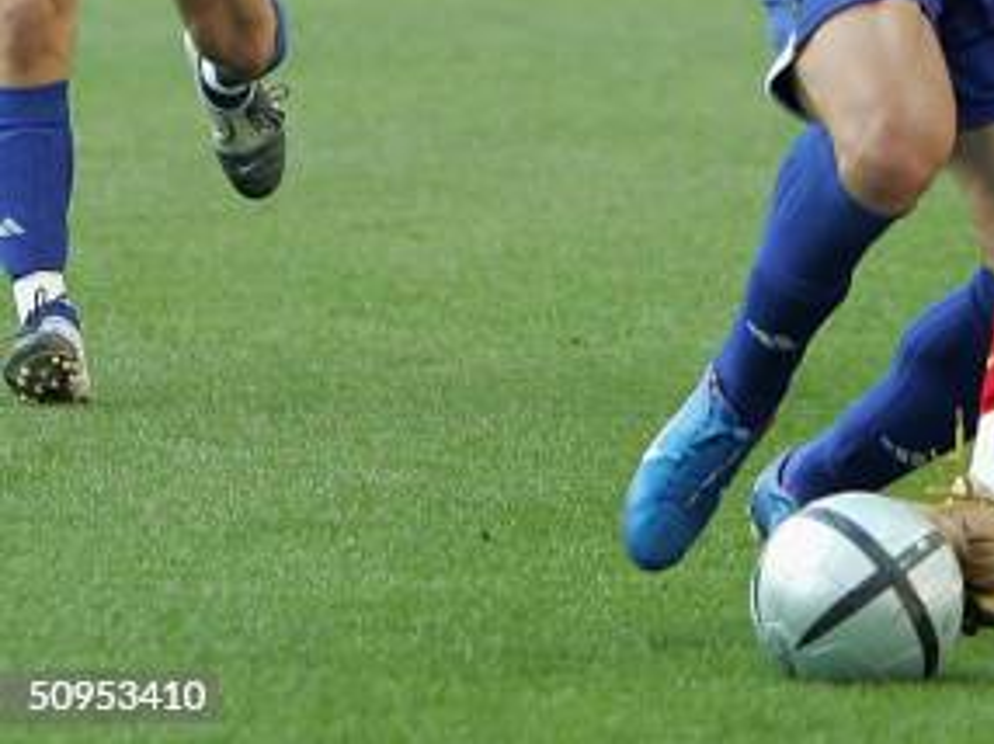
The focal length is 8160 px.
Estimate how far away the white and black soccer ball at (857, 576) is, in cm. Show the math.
Edges: (750, 590), (963, 589)
True span ~ 28.2 cm
Span in pixels = sqrt((963 - 750)**2 + (590 - 589)**2) = 213 px
Distance from the camera = focal length * true span / span in pixels = 8160 * 28.2 / 213 = 1080.3 cm
